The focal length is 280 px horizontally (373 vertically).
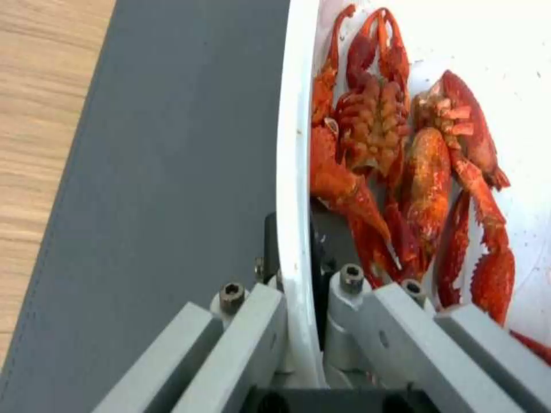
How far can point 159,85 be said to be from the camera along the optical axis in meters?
0.178

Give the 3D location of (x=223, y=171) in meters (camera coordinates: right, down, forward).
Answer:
(-0.031, -0.017, 0.169)

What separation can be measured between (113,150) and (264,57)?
0.109 meters

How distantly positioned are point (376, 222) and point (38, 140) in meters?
0.189

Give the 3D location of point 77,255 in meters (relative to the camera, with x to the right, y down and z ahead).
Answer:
(-0.102, 0.018, 0.143)

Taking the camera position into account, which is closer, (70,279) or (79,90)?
(70,279)

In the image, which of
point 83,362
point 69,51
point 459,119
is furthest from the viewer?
point 69,51

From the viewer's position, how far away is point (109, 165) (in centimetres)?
15.9

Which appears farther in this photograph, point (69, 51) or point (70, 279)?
point (69, 51)

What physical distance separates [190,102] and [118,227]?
0.072m

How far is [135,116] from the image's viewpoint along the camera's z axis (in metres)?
0.169

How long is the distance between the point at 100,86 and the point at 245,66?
92 mm

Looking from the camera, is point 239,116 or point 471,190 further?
point 239,116

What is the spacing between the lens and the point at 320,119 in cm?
14.9

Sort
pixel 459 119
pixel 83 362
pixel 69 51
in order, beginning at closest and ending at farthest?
pixel 83 362 → pixel 459 119 → pixel 69 51

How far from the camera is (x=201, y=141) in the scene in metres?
0.172

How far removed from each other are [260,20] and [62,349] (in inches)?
7.69

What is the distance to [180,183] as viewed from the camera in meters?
0.163

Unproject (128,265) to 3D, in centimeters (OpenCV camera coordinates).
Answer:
(-7.6, 2.2, 14.6)

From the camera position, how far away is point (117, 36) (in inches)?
7.20

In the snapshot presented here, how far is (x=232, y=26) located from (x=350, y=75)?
3.69 inches

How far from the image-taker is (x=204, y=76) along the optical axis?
186mm

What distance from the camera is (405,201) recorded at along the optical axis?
0.478ft
